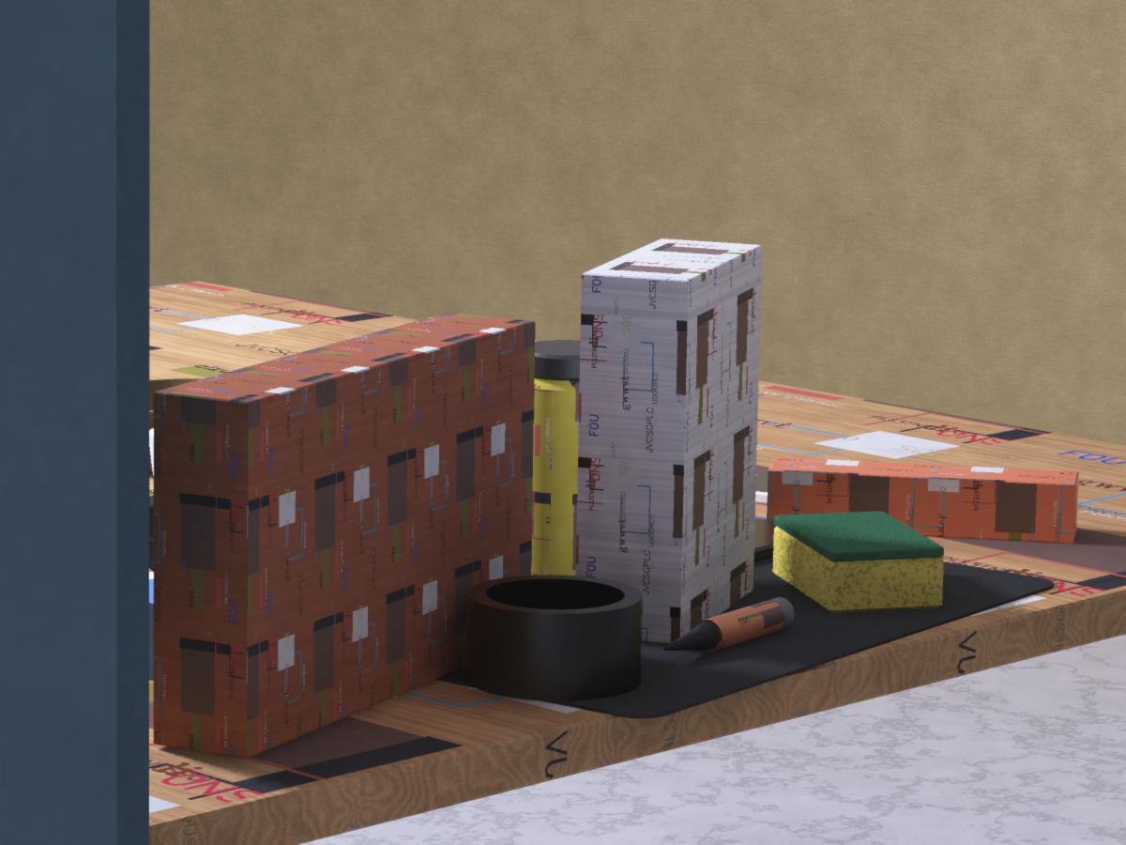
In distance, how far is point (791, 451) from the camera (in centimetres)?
305.6

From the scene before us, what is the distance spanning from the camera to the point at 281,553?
7.263 feet

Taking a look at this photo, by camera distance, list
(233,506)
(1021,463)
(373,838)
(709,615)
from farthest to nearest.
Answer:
(373,838)
(1021,463)
(709,615)
(233,506)

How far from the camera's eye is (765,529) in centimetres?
274.3

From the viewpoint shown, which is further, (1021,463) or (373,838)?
(373,838)

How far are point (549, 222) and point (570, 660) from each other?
4331mm

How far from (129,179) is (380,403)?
0.318 meters

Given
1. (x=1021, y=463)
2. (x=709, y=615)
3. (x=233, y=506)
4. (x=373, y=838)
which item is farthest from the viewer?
(x=373, y=838)

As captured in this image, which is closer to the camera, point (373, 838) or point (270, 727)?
point (270, 727)

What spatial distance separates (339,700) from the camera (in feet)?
7.484

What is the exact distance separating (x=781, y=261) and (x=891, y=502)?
365.6 cm

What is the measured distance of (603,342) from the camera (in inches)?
96.35

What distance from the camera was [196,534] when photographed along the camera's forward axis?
7.206 ft

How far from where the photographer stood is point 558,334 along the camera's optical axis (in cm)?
665.8

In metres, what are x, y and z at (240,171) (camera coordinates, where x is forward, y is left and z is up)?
(6.952, 0.514, 0.400)

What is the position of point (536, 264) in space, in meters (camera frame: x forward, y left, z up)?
(6.663, 0.041, 0.242)

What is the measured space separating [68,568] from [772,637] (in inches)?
22.03

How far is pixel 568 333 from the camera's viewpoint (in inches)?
261.76

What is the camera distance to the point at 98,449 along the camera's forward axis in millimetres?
2032

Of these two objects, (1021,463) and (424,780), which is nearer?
(424,780)

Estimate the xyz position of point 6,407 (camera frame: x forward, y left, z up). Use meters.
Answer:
(2.077, 0.265, 0.007)

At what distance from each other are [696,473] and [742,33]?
3982mm

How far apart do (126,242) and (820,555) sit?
0.678 m
